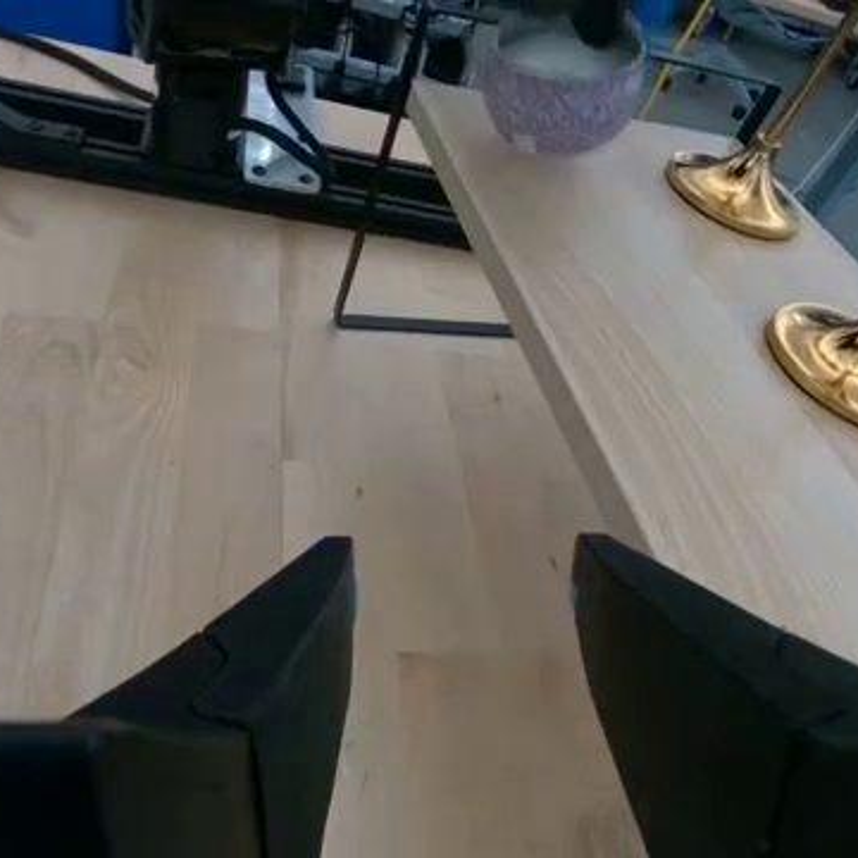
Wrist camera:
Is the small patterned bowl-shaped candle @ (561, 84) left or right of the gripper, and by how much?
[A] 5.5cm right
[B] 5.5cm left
A
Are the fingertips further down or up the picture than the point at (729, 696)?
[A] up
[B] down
A
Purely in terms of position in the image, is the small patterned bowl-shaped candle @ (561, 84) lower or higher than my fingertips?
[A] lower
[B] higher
B
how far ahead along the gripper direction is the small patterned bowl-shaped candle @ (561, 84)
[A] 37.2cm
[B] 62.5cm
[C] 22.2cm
C
